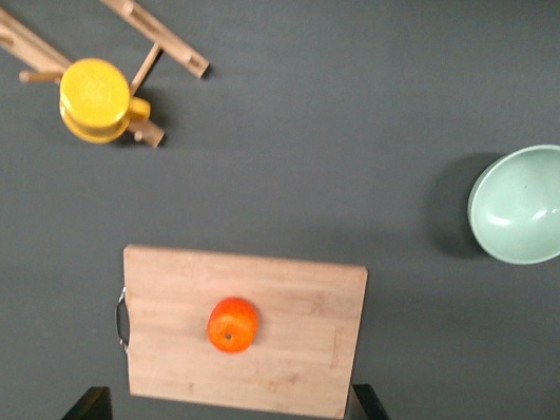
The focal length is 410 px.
| fingertip distance (the cutting board near (293, 369)) | 0.45 metres |
| the orange near (232, 321) lateral side | left |
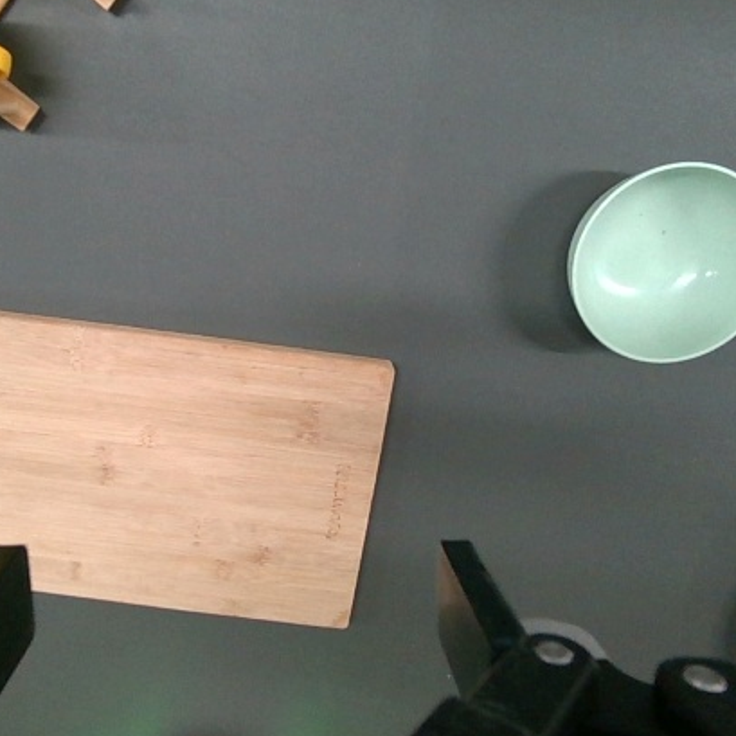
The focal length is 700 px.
| fingertip distance (the cutting board near (170, 470)) | 0.40 metres |
